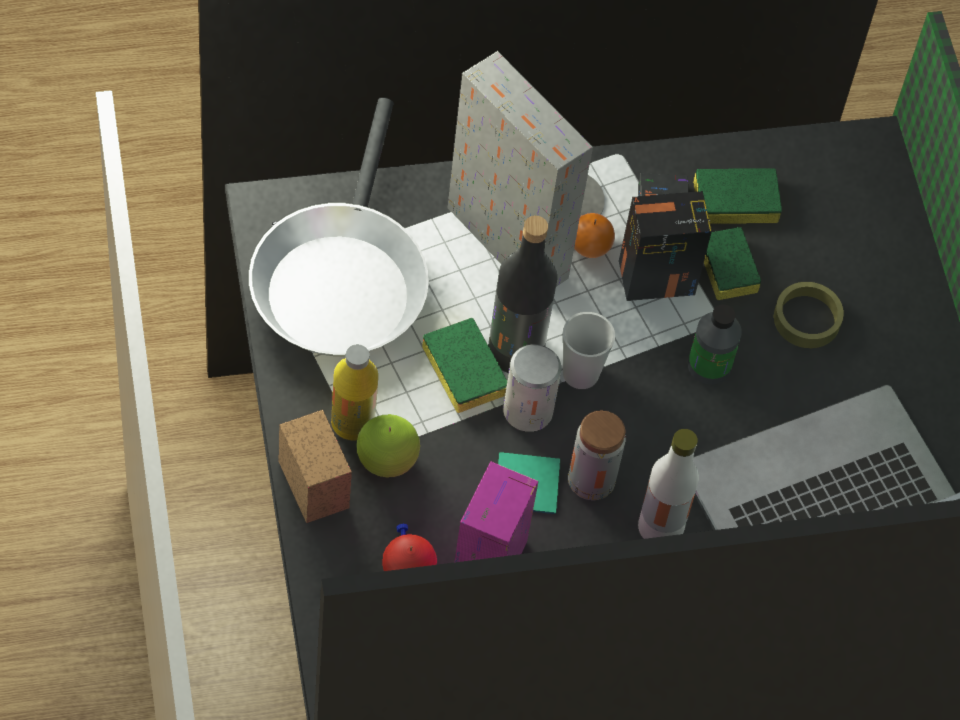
1. Work out how far the jar located at (597, 455) is from the camera's viewpoint. Give it in metres. A rough figure will do. Return JSON.
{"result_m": 3.5}
2. Work out how far the cup located at (586, 348) is from the camera's viewpoint. Give it in metres. A rough figure will do. Return JSON.
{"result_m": 3.7}
3. Work out how far the bottle located at (715, 345) is from the camera's viewpoint. Give it in metres. A rough figure will do. Return JSON.
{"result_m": 3.6}
